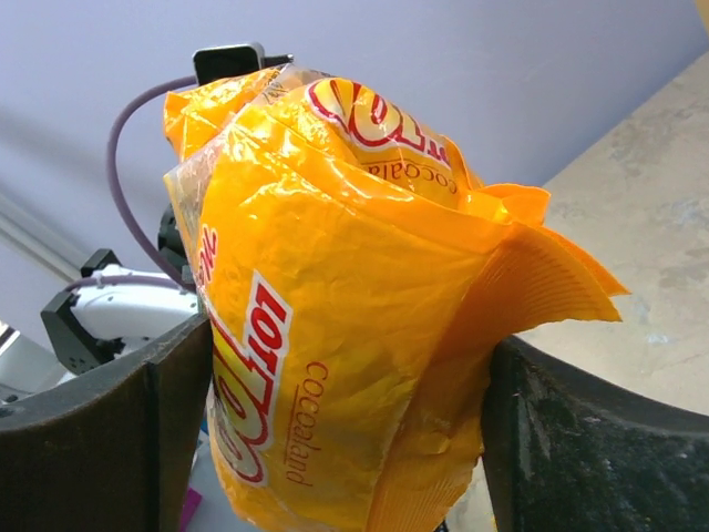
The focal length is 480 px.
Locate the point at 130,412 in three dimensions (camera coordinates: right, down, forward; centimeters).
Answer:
(-4.2, 2.8, 8.8)

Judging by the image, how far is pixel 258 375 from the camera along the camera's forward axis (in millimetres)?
114

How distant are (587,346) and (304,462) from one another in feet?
1.375

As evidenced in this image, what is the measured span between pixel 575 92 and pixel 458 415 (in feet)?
2.237

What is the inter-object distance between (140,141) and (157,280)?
322 mm

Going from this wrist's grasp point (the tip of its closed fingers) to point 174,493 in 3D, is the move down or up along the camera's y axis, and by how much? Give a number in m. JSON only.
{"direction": "down", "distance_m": 0.037}

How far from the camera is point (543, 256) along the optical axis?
0.309ft

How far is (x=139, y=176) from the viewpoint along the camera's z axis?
70.0cm

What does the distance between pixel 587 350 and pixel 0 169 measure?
31.48 inches

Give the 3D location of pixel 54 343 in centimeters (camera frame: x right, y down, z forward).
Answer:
(-30.5, 7.8, 47.6)

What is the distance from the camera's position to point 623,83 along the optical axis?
67.3 cm

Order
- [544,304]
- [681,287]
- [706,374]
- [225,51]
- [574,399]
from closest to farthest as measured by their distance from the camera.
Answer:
[574,399] → [544,304] → [225,51] → [706,374] → [681,287]

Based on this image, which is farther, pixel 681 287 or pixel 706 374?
pixel 681 287

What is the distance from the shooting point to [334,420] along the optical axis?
0.368 ft

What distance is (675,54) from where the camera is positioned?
66.1cm

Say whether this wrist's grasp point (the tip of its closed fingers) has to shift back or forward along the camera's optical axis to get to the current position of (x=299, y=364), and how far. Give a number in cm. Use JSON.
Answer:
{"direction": "back", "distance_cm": 4.1}

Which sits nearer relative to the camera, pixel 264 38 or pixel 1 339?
pixel 264 38

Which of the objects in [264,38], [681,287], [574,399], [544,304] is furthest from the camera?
[264,38]

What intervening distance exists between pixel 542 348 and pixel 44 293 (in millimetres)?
753

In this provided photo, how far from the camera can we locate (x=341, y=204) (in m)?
0.093

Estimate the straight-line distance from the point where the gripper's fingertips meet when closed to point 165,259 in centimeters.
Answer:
27.3

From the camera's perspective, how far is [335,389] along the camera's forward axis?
4.28 inches

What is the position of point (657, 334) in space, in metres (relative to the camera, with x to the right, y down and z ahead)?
(0.264, 0.060, 0.422)

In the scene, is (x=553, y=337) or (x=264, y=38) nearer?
(x=553, y=337)

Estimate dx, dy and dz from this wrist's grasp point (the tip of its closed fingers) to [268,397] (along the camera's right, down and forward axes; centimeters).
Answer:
(-1.5, 1.4, -3.4)

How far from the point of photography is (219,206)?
0.363 feet

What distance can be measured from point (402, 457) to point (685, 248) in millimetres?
459
